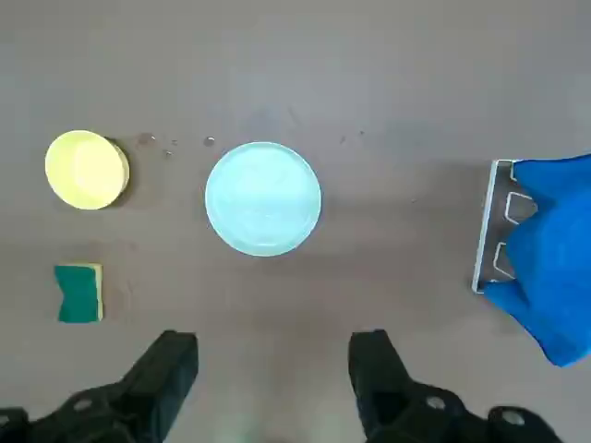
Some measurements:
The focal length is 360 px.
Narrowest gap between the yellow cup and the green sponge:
9.7 centimeters
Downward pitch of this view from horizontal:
78°
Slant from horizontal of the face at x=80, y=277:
2°
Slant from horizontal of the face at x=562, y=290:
18°
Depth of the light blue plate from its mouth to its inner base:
1.4 centimeters
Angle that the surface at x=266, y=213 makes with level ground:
2°
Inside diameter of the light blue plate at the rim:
17.2 centimeters
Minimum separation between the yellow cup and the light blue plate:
11.6 centimeters
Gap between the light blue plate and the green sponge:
20.7 centimeters
